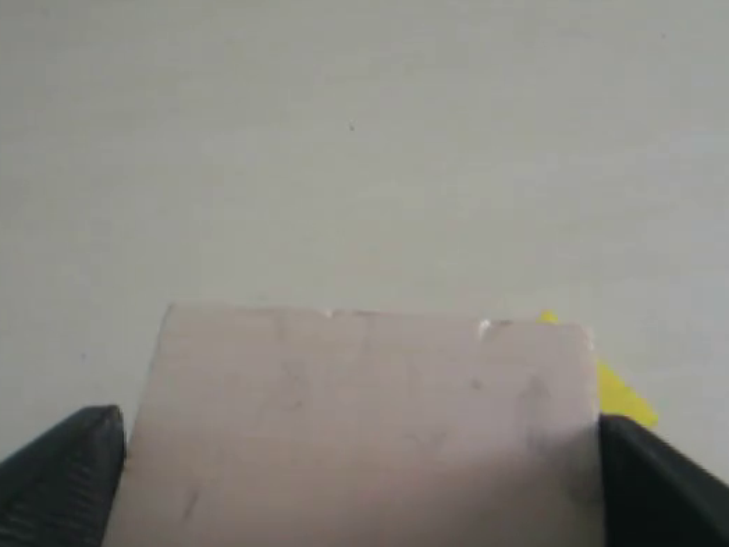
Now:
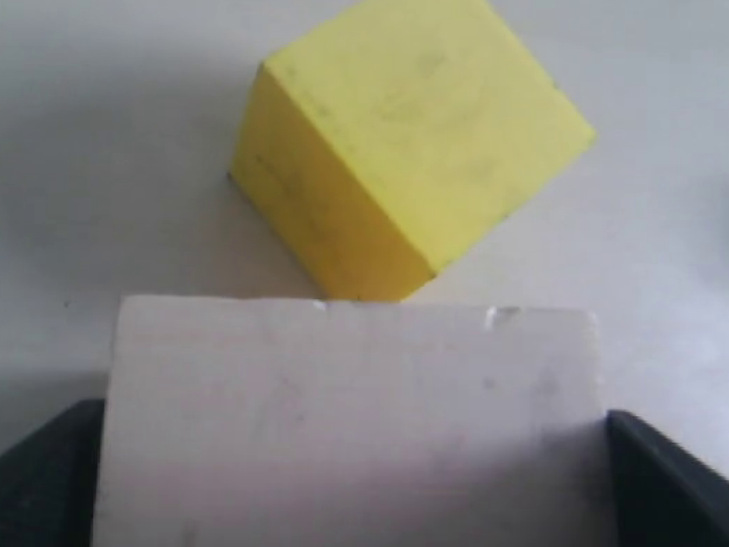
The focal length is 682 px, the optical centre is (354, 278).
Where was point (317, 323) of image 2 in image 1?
moved
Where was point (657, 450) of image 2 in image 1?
on the gripper
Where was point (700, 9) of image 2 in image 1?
[698, 306]
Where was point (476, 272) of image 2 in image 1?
hidden
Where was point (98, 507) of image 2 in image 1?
on the gripper
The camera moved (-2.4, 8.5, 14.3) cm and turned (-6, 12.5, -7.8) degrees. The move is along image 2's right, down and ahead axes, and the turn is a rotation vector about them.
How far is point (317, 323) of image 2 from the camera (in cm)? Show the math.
In image 1: it moved, so can't triangulate
Estimated depth ~ 10.4 cm
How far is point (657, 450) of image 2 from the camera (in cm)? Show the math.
In image 1: it moves with the camera, so can't triangulate
Estimated depth ~ 9.9 cm
